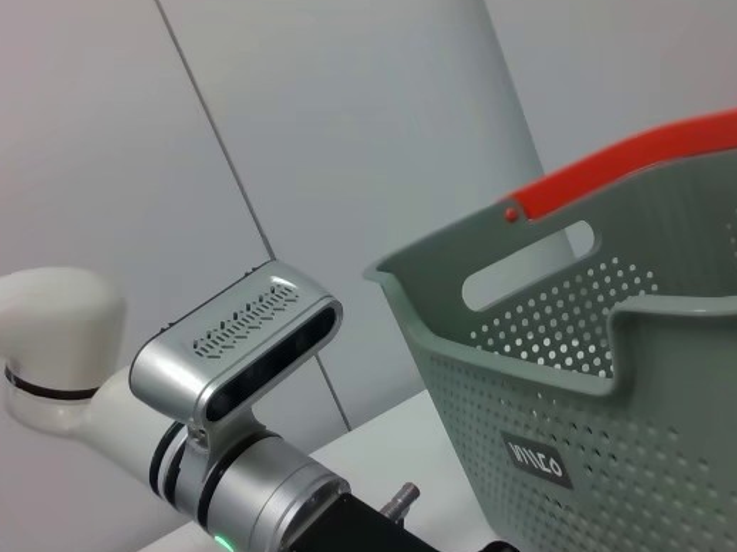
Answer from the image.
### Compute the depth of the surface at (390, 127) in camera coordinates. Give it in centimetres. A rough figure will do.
87 centimetres

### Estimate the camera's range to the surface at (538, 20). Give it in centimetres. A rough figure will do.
79 centimetres

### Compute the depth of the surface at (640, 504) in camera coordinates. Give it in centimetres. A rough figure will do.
34 centimetres

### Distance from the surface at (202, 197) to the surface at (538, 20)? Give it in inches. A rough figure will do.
14 inches

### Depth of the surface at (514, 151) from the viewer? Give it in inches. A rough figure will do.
36 inches

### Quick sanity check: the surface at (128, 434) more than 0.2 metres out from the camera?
Yes

